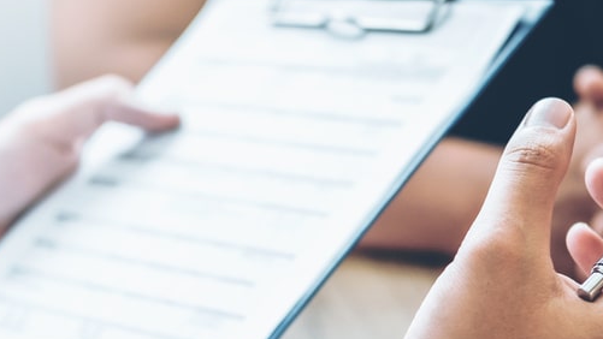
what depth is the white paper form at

70.4 cm

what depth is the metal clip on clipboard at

77.6 cm

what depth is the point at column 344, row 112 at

71.9 cm

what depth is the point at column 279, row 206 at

69.6 cm

